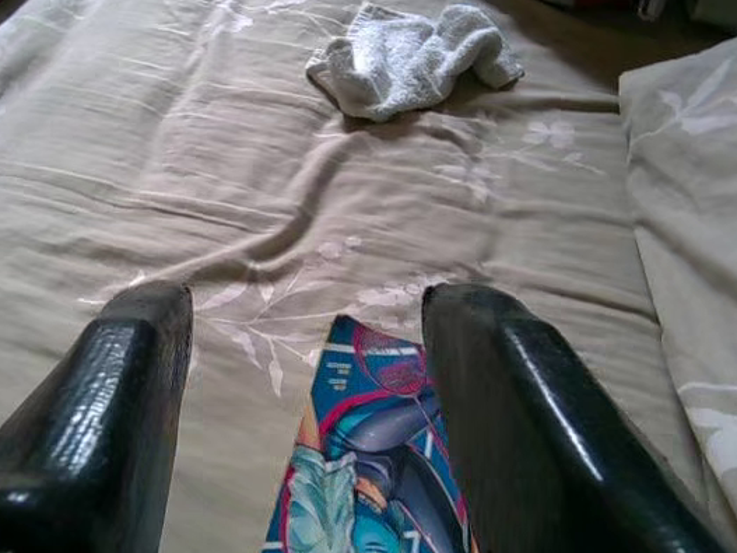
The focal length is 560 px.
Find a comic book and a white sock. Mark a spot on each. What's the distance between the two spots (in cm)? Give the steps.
Comic book: pixel (383, 531), depth ~ 28.3 cm
White sock: pixel (411, 59), depth ~ 52.3 cm
Difference across the image ~ 33.8 cm
Depth difference = 52.3 - 28.3 = 24.0 cm
Total distance = sqrt(difference across the image**2 + depth difference**2) = sqrt(33.8**2 + 24.0**2) = 41.5 cm
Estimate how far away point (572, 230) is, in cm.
43.0
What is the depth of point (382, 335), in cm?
36.2
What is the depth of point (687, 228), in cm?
36.5
